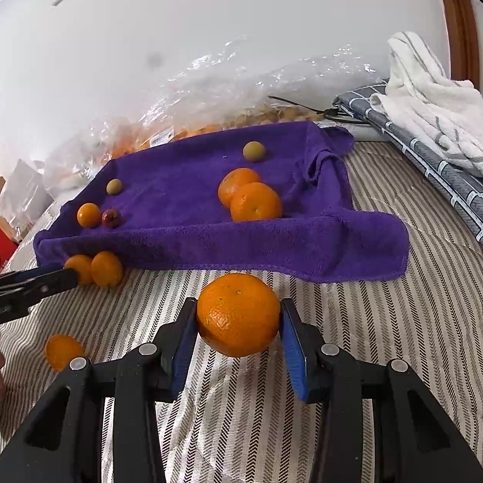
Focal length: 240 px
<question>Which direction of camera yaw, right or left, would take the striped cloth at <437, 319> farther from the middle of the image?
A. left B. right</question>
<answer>A</answer>
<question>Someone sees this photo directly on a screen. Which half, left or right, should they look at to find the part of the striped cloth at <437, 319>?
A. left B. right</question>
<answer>B</answer>
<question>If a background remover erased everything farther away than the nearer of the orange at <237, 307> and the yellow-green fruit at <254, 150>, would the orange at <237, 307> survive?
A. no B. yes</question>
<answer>B</answer>
